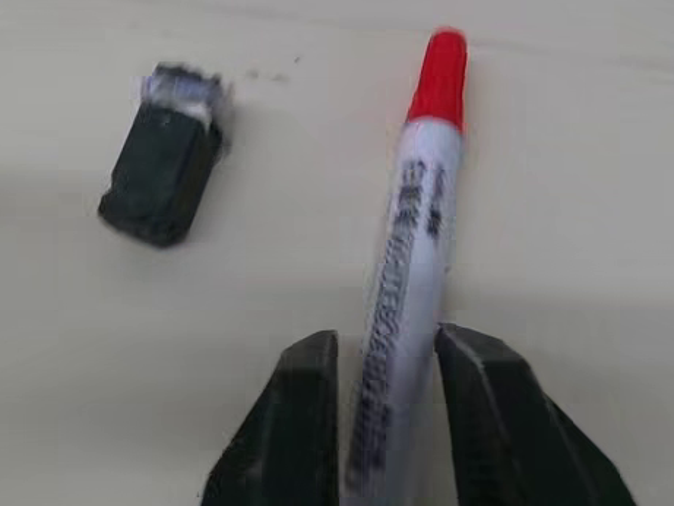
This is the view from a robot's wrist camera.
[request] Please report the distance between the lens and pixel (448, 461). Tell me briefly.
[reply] Roughly 10.7 centimetres from the viewpoint.
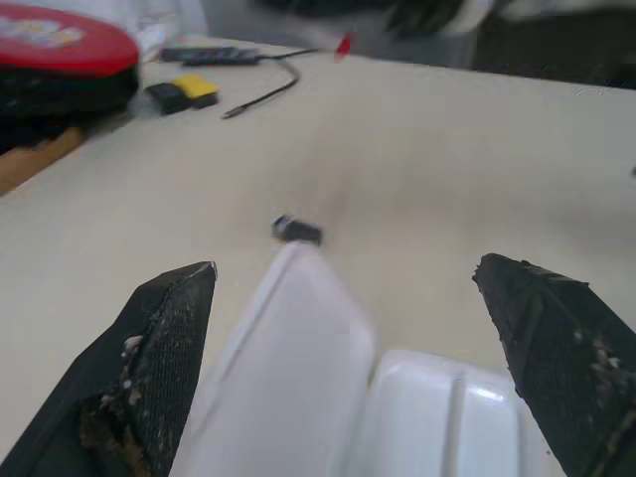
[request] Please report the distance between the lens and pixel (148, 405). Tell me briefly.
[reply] Roughly 6.3 centimetres from the viewpoint.
